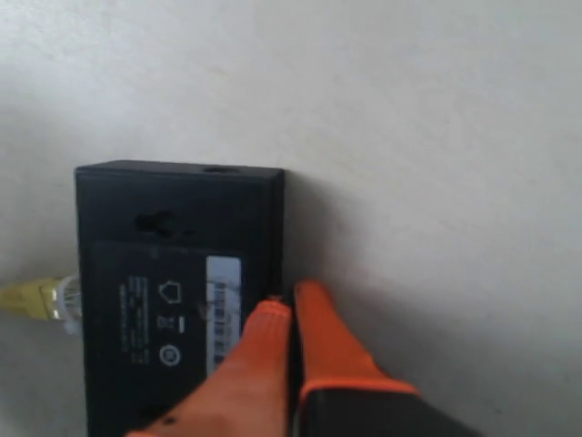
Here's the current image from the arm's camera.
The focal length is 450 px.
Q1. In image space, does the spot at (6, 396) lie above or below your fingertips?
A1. Below.

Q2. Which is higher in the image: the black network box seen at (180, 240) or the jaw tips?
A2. The black network box seen at (180, 240).

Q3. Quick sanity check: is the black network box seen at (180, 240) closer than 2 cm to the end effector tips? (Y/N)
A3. N.

